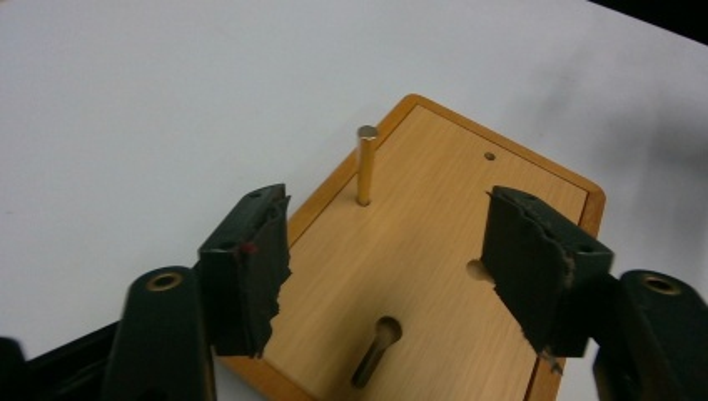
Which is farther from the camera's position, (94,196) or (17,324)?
(94,196)

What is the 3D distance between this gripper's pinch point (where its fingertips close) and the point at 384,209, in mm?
53

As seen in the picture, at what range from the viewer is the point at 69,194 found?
17.4 cm

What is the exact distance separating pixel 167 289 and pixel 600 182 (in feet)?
0.793

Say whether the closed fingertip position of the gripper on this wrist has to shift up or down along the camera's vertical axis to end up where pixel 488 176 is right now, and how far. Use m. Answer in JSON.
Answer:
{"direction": "up", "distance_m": 0.020}

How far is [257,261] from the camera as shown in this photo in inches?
2.96

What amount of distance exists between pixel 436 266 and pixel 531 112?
158mm

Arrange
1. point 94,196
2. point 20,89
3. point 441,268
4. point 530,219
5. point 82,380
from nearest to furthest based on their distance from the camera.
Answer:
point 82,380, point 530,219, point 441,268, point 94,196, point 20,89

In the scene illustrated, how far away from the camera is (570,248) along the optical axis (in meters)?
0.069

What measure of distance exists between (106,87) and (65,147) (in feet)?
0.161

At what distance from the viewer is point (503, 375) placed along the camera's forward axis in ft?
0.429

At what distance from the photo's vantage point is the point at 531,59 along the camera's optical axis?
11.32 inches

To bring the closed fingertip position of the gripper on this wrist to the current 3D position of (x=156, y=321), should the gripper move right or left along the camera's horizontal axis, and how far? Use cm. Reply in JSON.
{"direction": "left", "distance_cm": 4.1}

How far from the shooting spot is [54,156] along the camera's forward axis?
7.31 inches

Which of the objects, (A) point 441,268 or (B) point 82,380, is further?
(A) point 441,268

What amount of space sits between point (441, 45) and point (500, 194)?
0.227 m

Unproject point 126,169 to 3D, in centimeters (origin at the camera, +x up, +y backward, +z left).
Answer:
(1.6, -18.6, 11.8)

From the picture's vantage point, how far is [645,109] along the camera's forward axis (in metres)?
0.266

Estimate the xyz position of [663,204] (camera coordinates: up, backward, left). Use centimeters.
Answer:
(-0.2, -21.5, -18.5)

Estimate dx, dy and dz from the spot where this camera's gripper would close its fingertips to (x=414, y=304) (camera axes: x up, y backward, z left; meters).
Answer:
(-0.033, -0.028, -0.014)

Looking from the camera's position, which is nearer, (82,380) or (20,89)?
(82,380)

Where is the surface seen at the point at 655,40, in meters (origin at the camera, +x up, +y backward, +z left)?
(0.143, -0.322, -0.270)

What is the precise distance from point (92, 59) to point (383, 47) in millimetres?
196

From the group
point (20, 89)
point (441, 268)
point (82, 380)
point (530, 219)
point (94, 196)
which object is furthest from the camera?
point (20, 89)

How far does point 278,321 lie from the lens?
134 millimetres

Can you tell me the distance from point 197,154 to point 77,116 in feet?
0.245

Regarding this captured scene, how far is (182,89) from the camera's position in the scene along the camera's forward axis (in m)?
0.224
